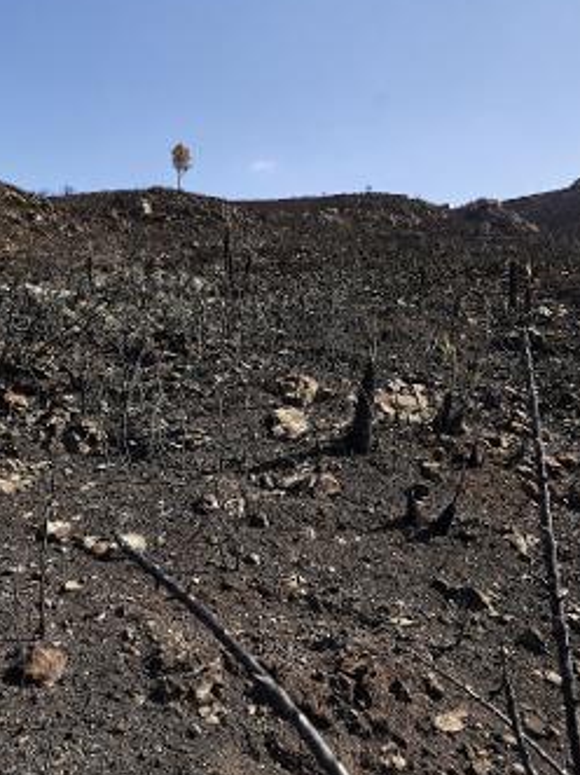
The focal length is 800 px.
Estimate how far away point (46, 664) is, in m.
3.408
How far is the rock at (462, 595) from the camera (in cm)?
477.0
